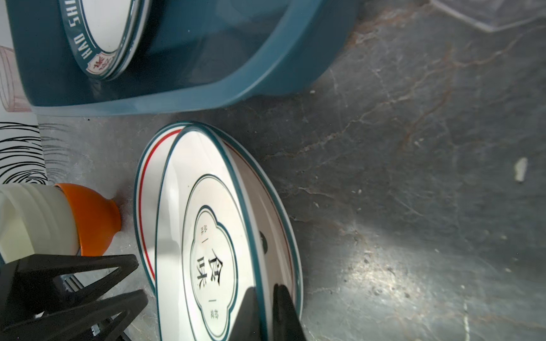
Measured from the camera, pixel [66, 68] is 250 millimetres away.
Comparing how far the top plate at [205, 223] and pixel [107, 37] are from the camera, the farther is pixel [107, 37].
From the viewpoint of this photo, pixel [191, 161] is 170 millimetres away.
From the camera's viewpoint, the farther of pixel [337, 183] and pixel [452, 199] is pixel [337, 183].
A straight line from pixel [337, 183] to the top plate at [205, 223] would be 104 millimetres long.
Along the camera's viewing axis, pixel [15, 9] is 216 millimetres out.
